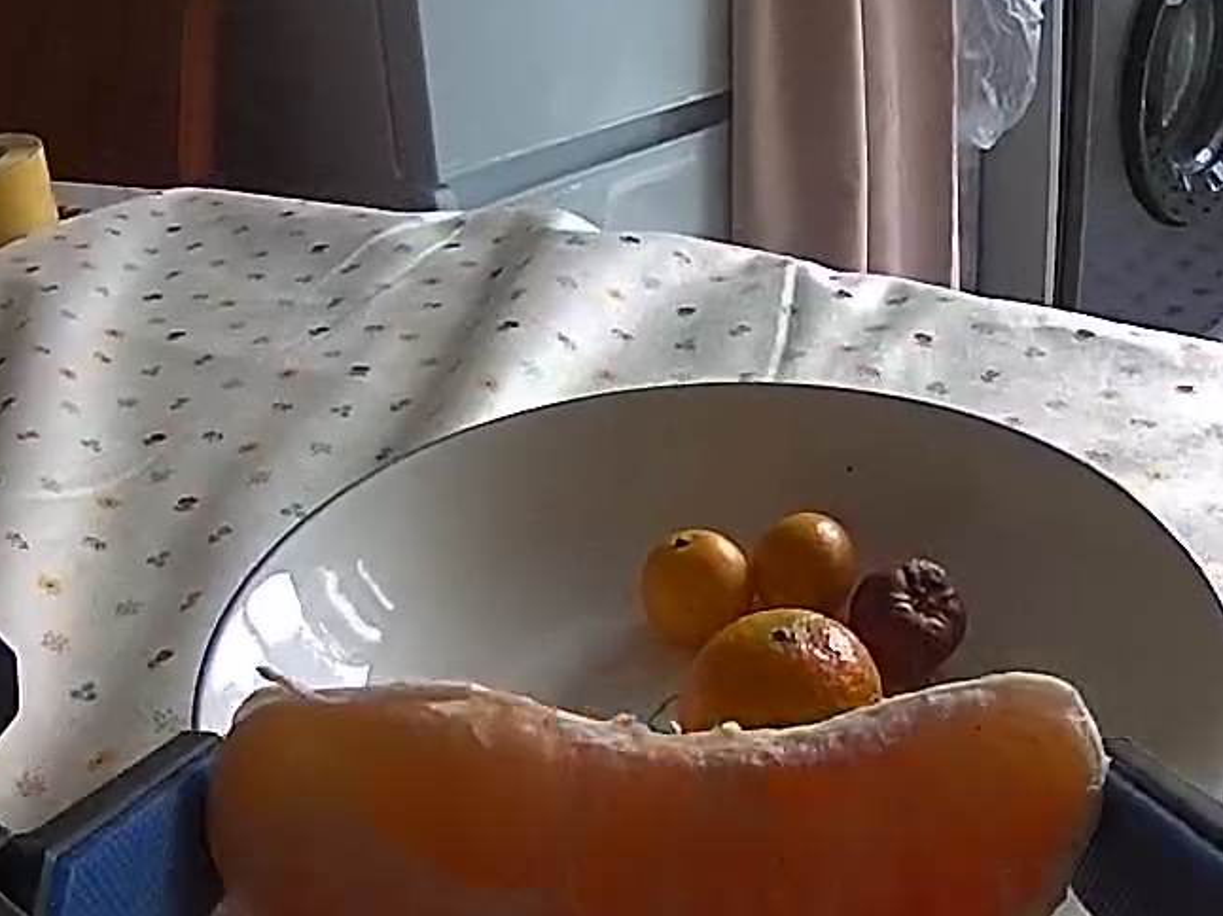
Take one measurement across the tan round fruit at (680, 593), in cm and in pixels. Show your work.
Physical size ≈ 2.7 cm
Endpoints: (647, 619), (742, 547)
Size in pixels = √((742 - 647)² + (619 - 547)²) = 119 px
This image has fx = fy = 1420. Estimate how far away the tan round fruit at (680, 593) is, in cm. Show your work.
Distance from the camera = focal length · physical size / size in pixels = 1420 · 2.7 / 119 = 32.2 cm
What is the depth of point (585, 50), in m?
1.159
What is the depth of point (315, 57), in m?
1.139
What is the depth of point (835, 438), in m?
0.353
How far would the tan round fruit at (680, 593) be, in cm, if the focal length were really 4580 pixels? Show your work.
Distance from the camera = focal length · physical size / size in pixels = 4580 · 2.7 / 119 = 103.9 cm
